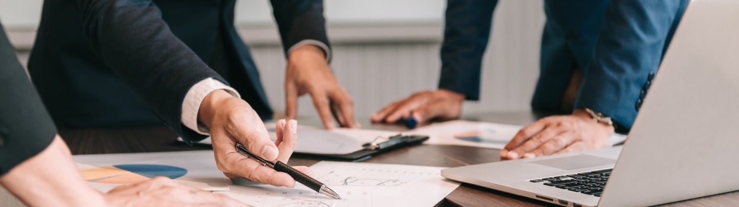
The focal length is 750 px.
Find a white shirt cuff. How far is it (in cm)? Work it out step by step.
Location: (198, 99)
Endpoints: (185, 126), (216, 80)
Size in the image = √((216 − 185)² + (126 − 80)²) = 55 px
Physical size ≈ 7.7 cm
Depth = focal length × physical size / size in the image = 750 × 7.7 / 55 = 105.0 cm
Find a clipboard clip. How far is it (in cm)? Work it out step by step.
Location: (386, 143)
Endpoints: (362, 146), (410, 137)
Size in the image = √((410 − 362)² + (146 − 137)²) = 49 px
Physical size ≈ 7.7 cm
Depth = focal length × physical size / size in the image = 750 × 7.7 / 49 = 117.9 cm
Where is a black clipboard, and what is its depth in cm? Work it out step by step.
Location: (368, 149)
Endpoints: (292, 155), (427, 139)
Size in the image = √((427 − 292)² + (155 − 139)²) = 136 px
Physical size ≈ 21.1 cm
Depth = focal length × physical size / size in the image = 750 × 21.1 / 136 = 116.4 cm
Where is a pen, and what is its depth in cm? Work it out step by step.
Location: (291, 172)
Endpoints: (235, 146), (340, 197)
Size in the image = √((340 − 235)² + (197 − 146)²) = 117 px
Physical size ≈ 13.6 cm
Depth = focal length × physical size / size in the image = 750 × 13.6 / 117 = 87.2 cm
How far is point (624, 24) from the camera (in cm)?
125.7
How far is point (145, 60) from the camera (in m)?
1.09
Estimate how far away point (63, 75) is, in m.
1.48
